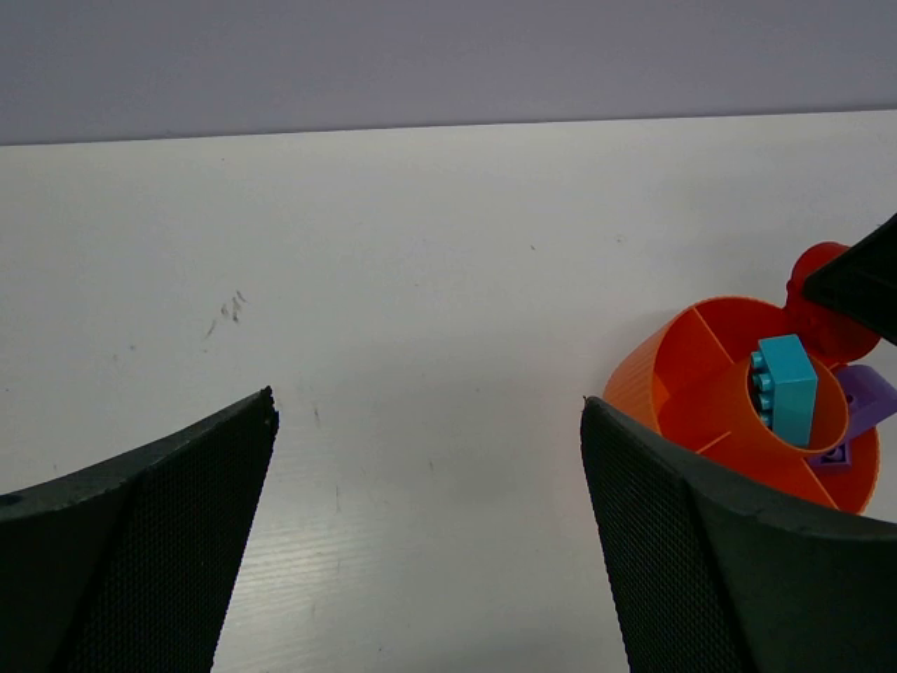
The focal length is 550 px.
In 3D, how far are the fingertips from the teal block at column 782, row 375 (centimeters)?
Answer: approximately 21.4 cm
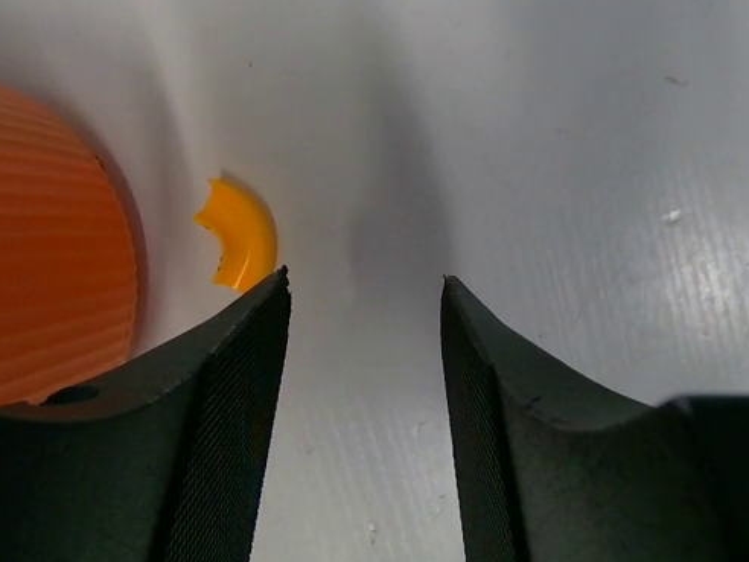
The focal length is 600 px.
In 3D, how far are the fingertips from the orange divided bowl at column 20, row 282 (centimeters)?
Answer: approximately 8.7 cm
